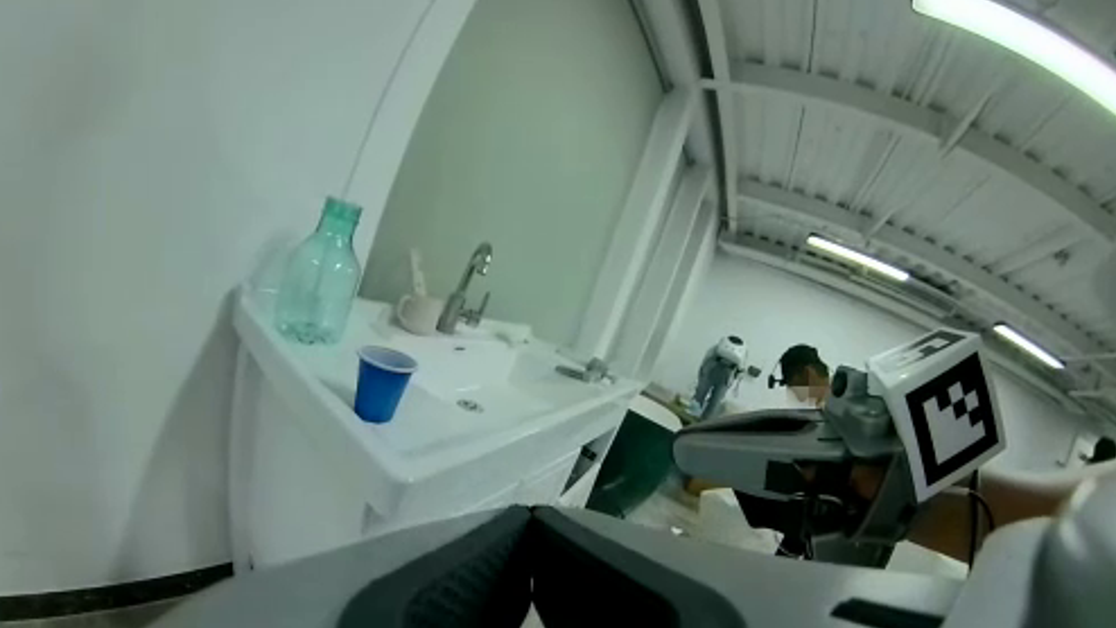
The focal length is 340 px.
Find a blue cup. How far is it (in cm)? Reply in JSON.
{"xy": [387, 369], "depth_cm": 35.8}
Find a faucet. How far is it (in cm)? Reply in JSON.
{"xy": [452, 312], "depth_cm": 89.4}
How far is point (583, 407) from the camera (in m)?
0.68
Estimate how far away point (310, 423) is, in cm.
33.8
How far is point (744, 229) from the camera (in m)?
4.07
